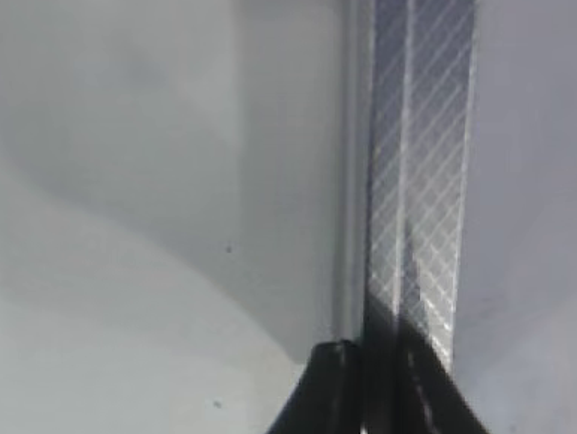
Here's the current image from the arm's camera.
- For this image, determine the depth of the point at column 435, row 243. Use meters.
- 0.118 m.
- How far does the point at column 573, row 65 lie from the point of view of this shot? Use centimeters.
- 11.1 cm.
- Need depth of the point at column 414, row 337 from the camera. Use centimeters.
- 12.2 cm.
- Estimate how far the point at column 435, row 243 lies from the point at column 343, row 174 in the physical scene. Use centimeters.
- 1.9 cm.
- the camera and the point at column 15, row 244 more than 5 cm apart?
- Yes.
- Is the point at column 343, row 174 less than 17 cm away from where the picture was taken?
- Yes.
